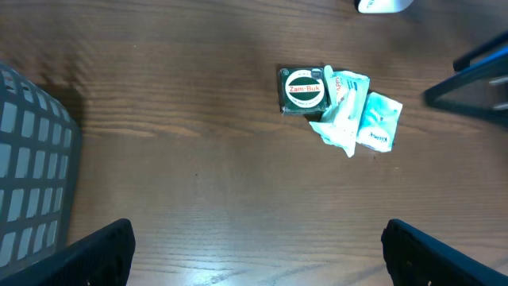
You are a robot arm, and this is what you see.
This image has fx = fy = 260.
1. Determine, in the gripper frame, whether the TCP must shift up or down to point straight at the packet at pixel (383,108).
Down
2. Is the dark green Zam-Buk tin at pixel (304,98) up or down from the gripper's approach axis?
Down
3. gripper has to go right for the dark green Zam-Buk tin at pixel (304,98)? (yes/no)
Yes
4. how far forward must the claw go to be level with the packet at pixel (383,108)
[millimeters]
280 millimetres
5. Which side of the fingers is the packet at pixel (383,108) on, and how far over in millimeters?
Right 182 millimetres
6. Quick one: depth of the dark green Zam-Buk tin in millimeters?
361 millimetres
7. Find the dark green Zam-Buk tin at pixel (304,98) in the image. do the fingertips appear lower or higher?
Lower
